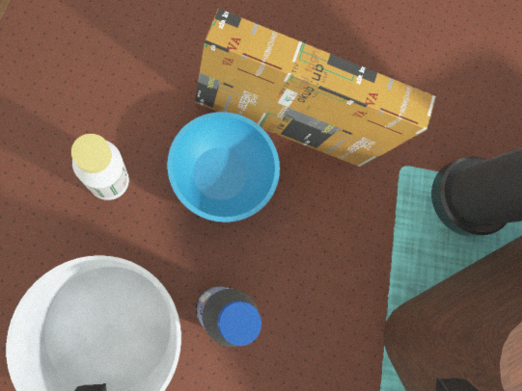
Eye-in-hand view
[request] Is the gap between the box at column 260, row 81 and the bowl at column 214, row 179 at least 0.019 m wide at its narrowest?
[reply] No
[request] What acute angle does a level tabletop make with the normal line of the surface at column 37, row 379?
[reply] About 3°
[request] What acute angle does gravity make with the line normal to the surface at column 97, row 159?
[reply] About 0°
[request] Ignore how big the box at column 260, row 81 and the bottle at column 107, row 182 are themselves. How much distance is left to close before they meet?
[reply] About 0.106 m
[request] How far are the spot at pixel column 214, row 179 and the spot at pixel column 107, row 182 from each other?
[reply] About 0.127 m
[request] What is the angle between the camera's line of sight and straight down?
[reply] About 16°
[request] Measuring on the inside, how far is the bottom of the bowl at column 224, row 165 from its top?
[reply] About 0.035 m
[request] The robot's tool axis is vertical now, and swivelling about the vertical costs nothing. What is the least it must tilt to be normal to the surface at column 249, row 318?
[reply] About 0°
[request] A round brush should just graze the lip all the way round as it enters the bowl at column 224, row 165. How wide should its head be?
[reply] About 0.103 m
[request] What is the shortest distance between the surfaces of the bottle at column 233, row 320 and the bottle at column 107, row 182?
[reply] About 0.131 m
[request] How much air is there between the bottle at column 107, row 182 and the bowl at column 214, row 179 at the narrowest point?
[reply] About 0.040 m
